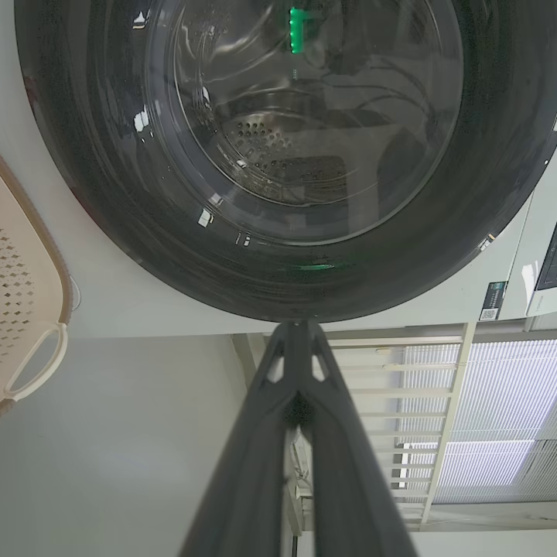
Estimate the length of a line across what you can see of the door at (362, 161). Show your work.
Actual size: about 47.6 cm
Edges: (55, 161), (549, 161)
Apparent size = 549 - 55 = 494 px
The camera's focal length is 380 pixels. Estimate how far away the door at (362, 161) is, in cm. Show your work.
Depth = focal length * actual size / apparent size = 380 * 47.6 / 494 = 36.6 cm
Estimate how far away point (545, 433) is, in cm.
180.1
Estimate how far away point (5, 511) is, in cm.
51.2
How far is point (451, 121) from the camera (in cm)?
35.5
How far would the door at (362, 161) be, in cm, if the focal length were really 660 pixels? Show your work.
Depth = focal length * actual size / apparent size = 660 * 47.6 / 494 = 63.6 cm
